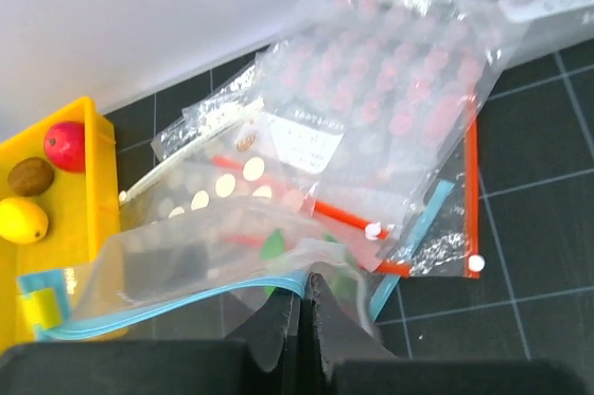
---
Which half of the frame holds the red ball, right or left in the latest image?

Left

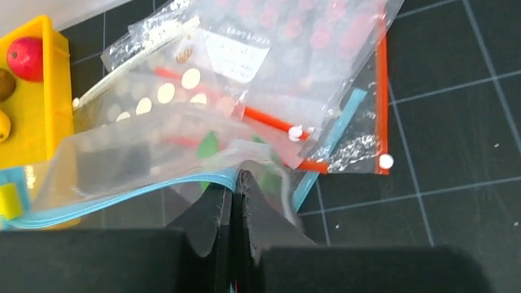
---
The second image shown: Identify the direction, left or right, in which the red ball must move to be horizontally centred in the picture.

Right

